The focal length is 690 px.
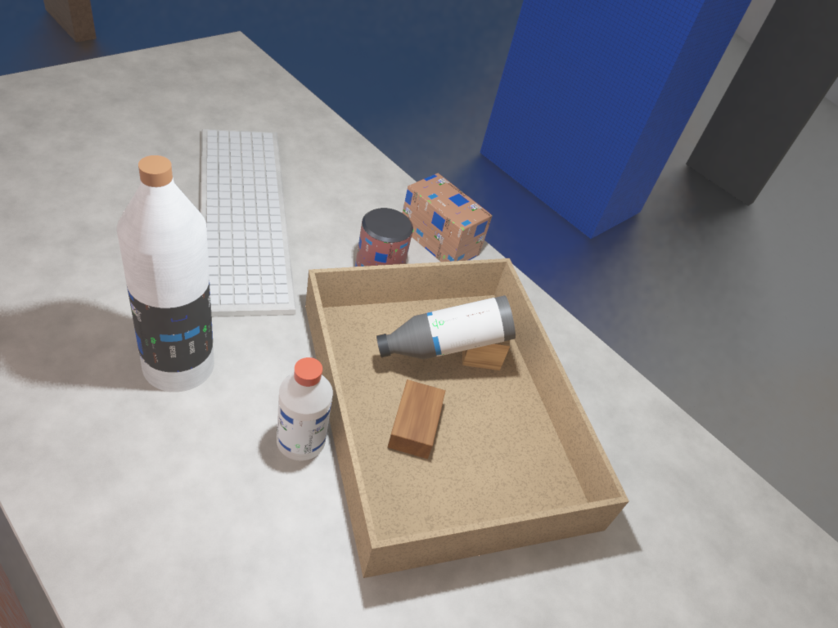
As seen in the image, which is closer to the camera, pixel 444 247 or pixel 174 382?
pixel 174 382

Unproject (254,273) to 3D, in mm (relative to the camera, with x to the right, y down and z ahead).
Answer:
(-238, -58, 996)

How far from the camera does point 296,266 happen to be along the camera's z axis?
1045mm

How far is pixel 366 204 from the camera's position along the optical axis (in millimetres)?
1175

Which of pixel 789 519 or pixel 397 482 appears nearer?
pixel 397 482

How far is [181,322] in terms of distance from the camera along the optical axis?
0.77 m

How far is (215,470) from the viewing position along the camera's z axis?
0.80 m

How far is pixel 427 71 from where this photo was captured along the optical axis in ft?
9.23

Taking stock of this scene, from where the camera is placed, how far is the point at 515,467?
871 mm

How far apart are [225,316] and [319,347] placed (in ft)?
0.50

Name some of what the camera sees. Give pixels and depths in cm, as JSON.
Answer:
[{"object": "can", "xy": [384, 238], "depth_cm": 95.9}]

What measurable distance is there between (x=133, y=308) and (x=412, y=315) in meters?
0.39

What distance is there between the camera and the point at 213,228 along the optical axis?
1.04 metres

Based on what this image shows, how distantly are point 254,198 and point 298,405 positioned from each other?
1.559ft

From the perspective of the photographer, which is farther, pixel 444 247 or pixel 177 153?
pixel 177 153

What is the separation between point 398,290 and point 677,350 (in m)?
1.24

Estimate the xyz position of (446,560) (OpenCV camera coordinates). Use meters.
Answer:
(0.031, 0.275, 0.770)

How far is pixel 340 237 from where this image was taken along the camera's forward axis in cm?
110.7
